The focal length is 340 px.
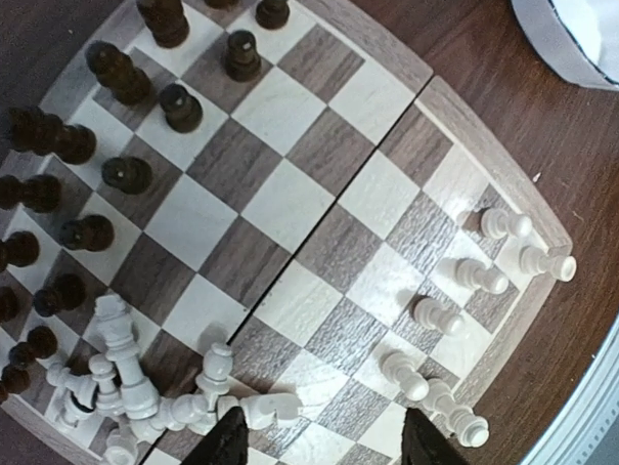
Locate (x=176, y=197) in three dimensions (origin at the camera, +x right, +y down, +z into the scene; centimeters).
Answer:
(-5.6, -1.5, 13.8)

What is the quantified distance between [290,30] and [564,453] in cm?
41.8

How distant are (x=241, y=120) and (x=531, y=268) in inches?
6.69

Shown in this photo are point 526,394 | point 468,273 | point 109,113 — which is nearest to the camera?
point 109,113

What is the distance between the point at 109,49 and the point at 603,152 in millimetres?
334

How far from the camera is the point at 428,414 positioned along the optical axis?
16.7cm

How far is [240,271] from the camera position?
0.144m

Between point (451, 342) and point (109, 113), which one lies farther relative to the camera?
point (451, 342)

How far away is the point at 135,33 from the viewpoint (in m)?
0.129

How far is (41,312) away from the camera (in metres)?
0.106

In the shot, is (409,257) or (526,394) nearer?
(409,257)

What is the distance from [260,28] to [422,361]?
0.181m

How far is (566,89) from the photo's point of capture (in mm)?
200

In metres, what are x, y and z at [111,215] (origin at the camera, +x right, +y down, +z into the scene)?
(-0.086, -0.008, 0.133)

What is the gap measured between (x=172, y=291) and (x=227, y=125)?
0.244ft

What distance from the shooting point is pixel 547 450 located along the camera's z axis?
8.84 inches

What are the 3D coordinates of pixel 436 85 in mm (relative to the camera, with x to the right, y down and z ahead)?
(62, -74, 154)

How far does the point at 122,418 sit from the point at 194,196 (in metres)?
0.113

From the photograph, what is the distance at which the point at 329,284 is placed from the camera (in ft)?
0.496

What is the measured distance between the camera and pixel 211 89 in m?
0.137

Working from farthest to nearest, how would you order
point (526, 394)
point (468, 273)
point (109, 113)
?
point (526, 394) > point (468, 273) > point (109, 113)

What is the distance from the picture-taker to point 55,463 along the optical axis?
0.507ft

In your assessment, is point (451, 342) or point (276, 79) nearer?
point (276, 79)
